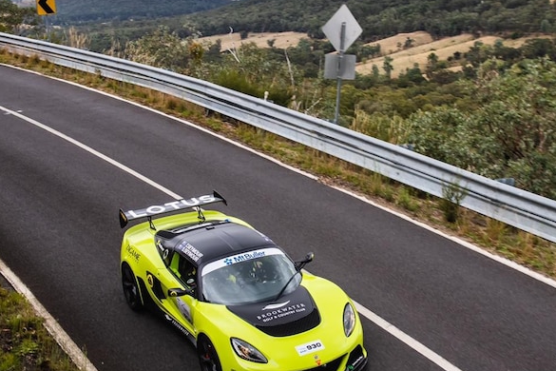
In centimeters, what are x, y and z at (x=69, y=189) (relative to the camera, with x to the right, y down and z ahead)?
(-342, 7, 1077)

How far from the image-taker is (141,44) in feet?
86.6

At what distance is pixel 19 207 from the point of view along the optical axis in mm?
10051

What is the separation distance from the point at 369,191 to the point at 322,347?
218 inches

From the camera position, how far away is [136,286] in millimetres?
7291

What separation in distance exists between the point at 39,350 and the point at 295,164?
6.78m

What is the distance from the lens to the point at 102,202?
33.7 feet

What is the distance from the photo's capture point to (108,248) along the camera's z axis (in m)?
8.81

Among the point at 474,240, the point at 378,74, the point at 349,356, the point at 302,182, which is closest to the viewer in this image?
the point at 349,356

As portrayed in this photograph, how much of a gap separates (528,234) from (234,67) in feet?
40.3

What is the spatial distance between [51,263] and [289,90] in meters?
9.61

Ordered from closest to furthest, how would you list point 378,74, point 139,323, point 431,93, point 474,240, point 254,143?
point 139,323 < point 474,240 < point 254,143 < point 431,93 < point 378,74

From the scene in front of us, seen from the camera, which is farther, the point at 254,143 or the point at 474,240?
the point at 254,143

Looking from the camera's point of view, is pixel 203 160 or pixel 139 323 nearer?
pixel 139 323

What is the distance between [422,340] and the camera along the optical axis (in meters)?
6.58

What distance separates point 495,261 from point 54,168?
7.77 meters

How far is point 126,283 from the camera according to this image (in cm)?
751

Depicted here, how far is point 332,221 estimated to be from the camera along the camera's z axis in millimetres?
9650

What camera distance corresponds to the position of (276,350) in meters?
5.57

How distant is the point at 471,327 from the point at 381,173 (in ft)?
15.2

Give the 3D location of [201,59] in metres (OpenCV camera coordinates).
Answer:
(-2.35, -3.92, 20.04)

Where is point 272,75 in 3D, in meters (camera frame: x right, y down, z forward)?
(-0.19, -3.75, 21.90)

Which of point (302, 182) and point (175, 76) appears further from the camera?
point (175, 76)
